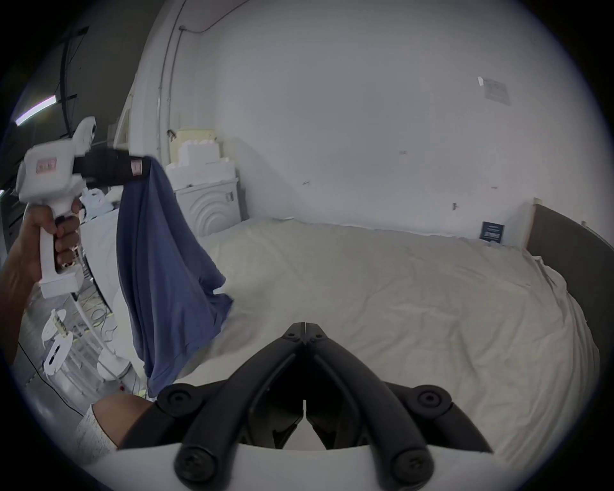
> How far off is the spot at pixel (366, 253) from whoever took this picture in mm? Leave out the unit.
717
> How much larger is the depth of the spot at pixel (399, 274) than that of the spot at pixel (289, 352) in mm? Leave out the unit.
473
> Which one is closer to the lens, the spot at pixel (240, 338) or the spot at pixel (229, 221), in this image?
spot at pixel (240, 338)
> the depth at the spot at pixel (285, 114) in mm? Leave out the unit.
1089
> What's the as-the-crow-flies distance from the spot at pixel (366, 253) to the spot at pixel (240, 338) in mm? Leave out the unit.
560
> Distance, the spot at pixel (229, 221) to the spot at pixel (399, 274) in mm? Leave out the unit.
1274
